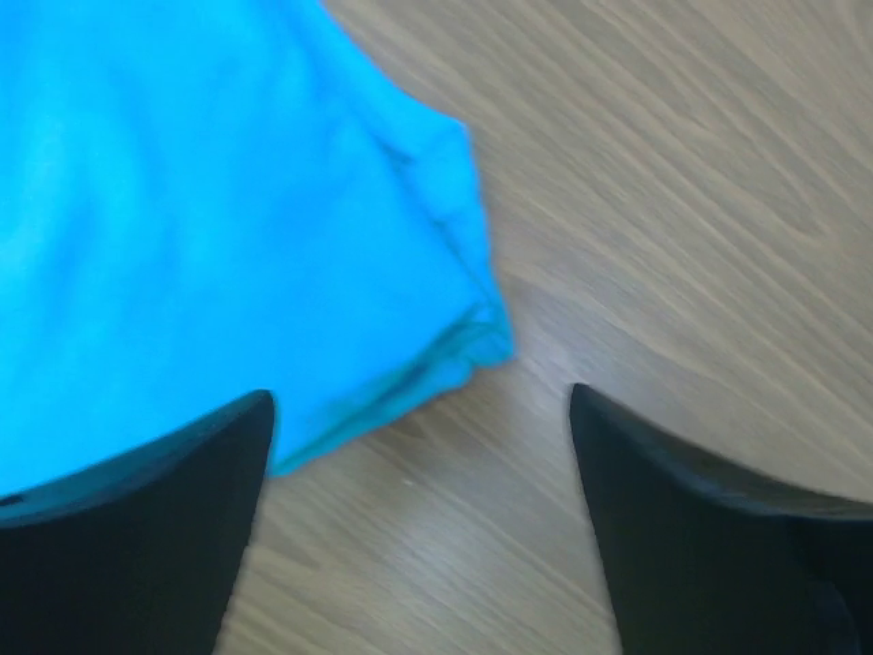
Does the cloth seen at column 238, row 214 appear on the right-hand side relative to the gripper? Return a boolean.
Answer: false
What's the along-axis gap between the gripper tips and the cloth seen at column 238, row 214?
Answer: About 7.6 centimeters.
